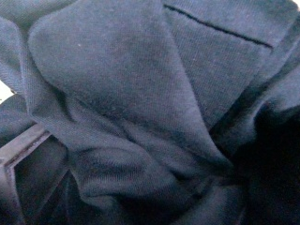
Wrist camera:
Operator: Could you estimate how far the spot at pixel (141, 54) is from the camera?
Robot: 6.8 cm, roughly.
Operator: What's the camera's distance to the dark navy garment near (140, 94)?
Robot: Close to 7.2 cm.
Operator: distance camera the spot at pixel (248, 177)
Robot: Looks like 7.8 cm.
